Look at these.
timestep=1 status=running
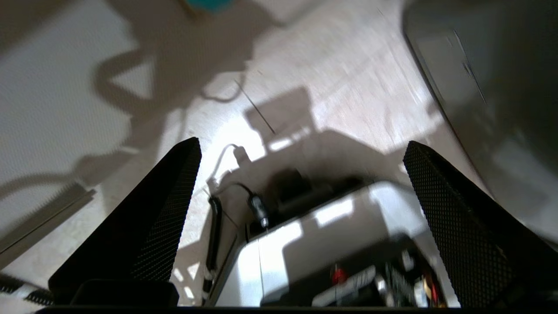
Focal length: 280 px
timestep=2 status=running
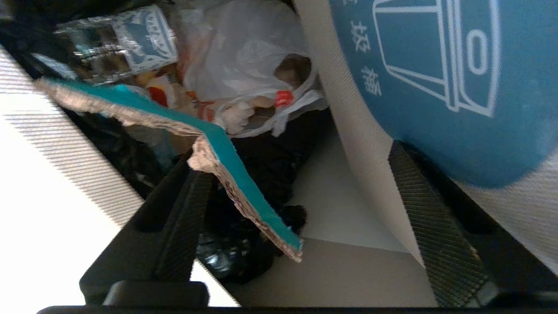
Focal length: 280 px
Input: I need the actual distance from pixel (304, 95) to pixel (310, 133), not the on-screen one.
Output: 9.4 cm
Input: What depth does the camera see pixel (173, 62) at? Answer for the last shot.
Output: 46.6 cm
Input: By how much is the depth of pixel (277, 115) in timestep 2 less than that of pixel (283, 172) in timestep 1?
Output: 23.3 cm
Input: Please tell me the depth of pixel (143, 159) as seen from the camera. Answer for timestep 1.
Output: 58.4 cm
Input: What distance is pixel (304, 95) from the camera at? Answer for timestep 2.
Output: 42.2 cm
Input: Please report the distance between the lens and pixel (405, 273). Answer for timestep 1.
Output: 46.3 cm
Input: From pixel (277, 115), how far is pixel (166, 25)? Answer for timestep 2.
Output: 21.0 cm
